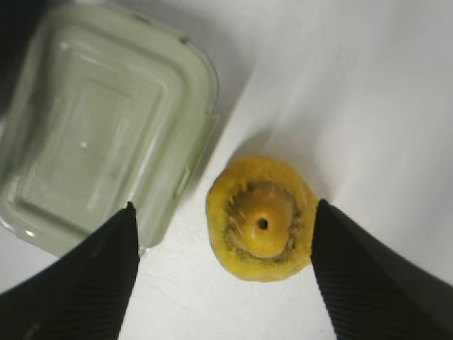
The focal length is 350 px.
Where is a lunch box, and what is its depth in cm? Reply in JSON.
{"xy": [93, 142], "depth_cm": 17.9}
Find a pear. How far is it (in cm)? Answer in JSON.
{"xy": [262, 216], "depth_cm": 14.9}
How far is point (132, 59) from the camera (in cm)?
16.8
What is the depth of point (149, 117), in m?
0.171
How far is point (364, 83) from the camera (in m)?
0.210
